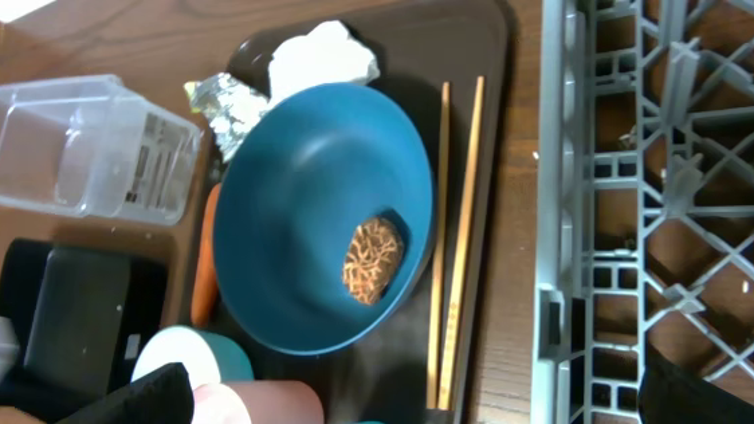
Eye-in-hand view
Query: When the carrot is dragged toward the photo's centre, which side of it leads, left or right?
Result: right
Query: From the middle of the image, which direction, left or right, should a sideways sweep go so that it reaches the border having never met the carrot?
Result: right
